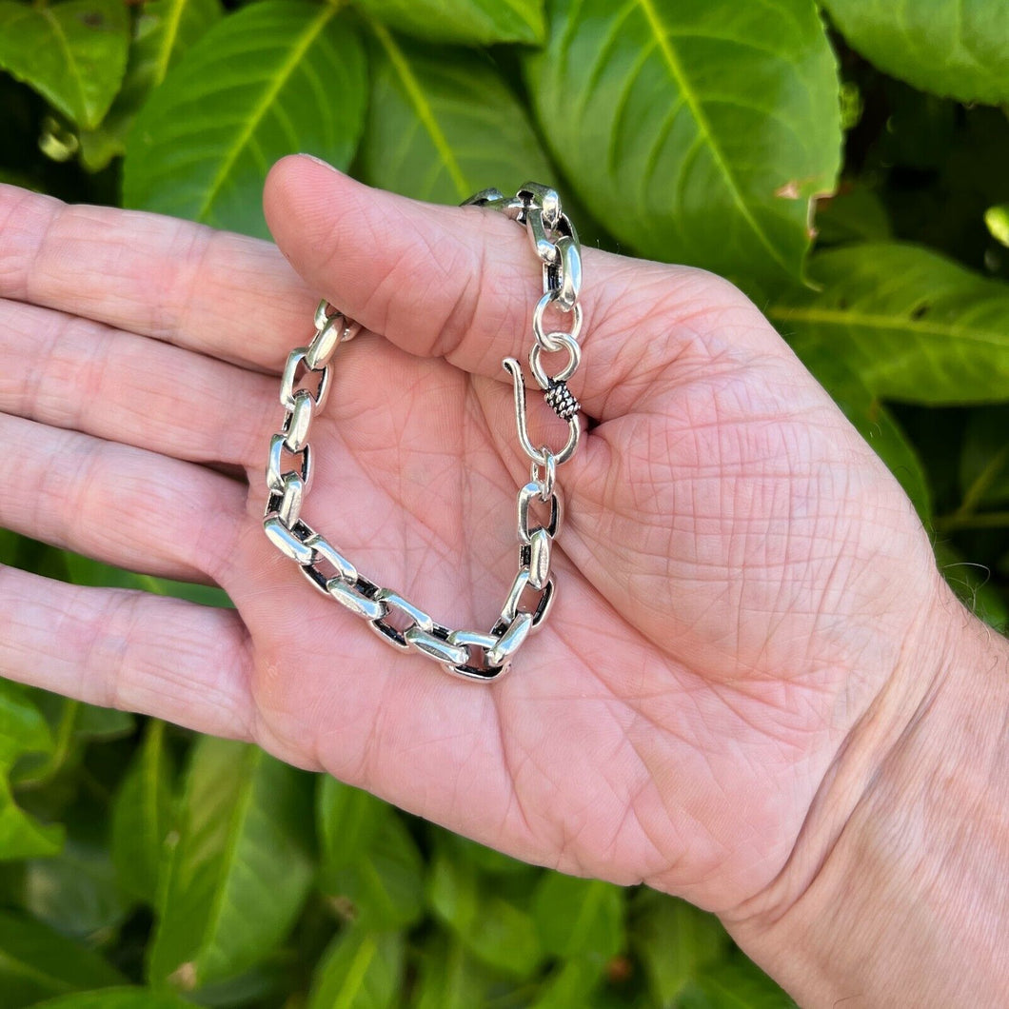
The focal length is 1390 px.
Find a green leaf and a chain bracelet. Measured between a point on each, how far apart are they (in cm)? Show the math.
Green leaf: pixel (232, 863), depth ≈ 28.1 cm
Chain bracelet: pixel (542, 469), depth ≈ 24.6 cm
Difference across the image ≈ 10.0 cm
Depth difference = 28.1 − 24.6 = 3.5 cm
Straight-line distance = √(difference across the image² + depth difference²) = √(10.0² + 3.5²) = 10.6 cm
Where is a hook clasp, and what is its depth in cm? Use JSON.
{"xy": [524, 430], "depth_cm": 24.2}
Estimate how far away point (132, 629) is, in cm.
24.8
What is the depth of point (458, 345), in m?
0.244
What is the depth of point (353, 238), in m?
0.225
